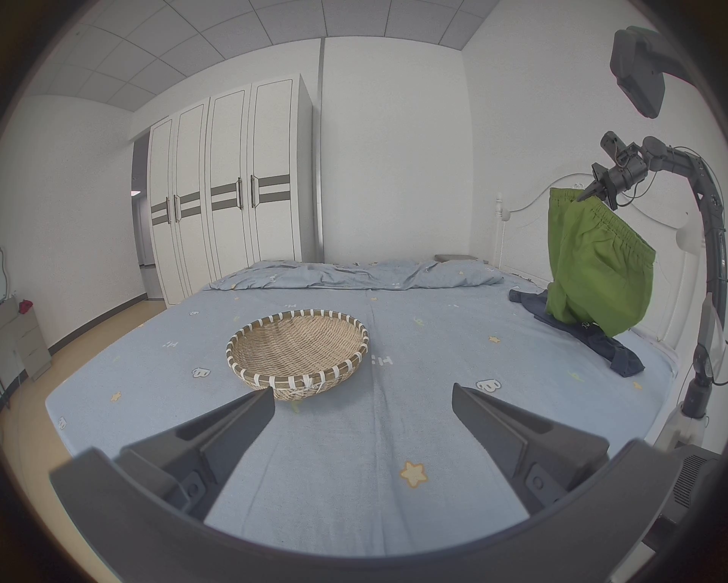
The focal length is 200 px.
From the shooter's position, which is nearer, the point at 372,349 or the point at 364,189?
the point at 372,349

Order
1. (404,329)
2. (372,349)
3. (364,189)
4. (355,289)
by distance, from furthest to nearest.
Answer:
(364,189) → (355,289) → (404,329) → (372,349)

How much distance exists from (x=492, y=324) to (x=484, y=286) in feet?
1.453

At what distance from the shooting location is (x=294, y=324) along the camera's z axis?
49.1cm

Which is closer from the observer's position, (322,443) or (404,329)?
(322,443)

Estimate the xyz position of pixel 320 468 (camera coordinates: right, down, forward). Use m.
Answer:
(-0.055, 0.227, 0.196)

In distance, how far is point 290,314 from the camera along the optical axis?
19.08 inches

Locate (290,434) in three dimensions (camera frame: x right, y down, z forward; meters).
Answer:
(-0.109, 0.212, 0.243)

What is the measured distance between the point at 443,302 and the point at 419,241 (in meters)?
1.295

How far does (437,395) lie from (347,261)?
1677 millimetres

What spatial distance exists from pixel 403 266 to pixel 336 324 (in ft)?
2.222

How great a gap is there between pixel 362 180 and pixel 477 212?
45.55 inches

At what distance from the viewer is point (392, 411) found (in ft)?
0.960

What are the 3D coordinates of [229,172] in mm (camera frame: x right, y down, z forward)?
(-1004, -897, 1159)

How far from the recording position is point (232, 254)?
1.366 m

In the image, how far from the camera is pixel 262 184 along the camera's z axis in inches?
47.78

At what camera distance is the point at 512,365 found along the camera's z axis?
37.0cm

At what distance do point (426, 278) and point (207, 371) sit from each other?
2.984ft

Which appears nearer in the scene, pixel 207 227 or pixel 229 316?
pixel 229 316

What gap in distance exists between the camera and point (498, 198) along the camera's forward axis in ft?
4.172

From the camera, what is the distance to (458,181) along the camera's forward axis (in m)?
1.703

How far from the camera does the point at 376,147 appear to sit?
1.592m

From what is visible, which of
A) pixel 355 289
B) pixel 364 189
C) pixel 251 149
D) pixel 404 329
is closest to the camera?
pixel 404 329
